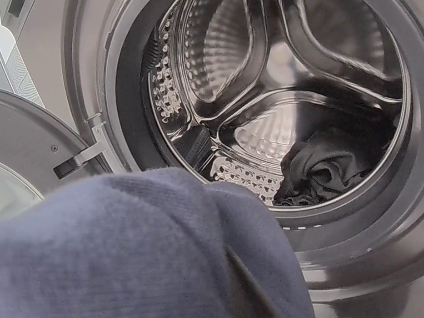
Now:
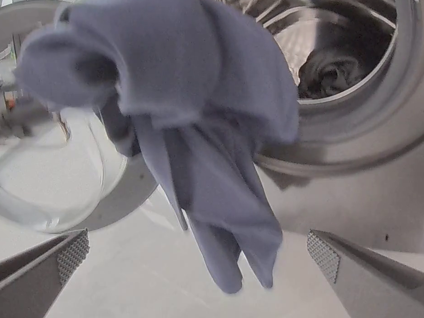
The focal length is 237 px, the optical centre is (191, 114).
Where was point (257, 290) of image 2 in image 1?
out of view
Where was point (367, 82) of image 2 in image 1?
[371, 180]
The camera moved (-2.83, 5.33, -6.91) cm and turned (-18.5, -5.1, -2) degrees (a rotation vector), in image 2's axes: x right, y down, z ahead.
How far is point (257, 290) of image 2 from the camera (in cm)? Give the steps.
Same point in image 1: out of view, so can't triangulate
Depth by eye ≈ 42.1 cm
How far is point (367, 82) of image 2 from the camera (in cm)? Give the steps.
Same point in image 1: (371, 180)
Lens distortion: too large to triangulate
Depth by eye ≈ 27.3 cm
